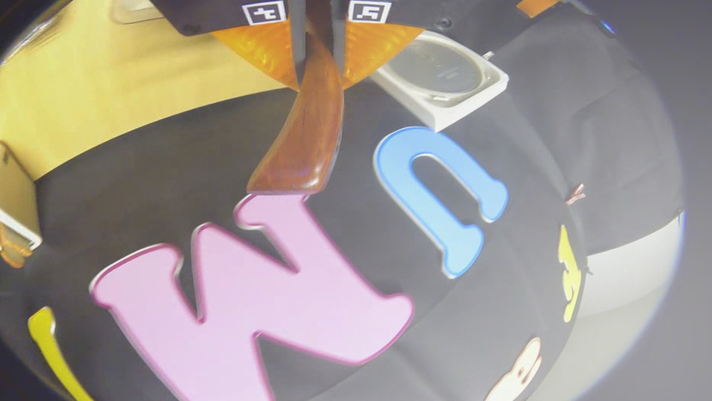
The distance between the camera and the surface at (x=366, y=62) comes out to 10 cm.
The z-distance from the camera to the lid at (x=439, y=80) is 34 cm.
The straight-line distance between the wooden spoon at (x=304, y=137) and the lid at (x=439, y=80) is 36 cm.
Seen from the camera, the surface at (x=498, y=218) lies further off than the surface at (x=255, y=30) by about 39 cm.
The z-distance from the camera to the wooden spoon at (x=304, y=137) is 9 cm.
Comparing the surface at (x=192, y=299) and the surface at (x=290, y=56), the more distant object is the surface at (x=192, y=299).
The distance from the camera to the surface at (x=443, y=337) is 30 cm.
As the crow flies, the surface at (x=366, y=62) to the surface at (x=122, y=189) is 42 cm.
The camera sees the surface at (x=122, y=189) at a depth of 26 cm.
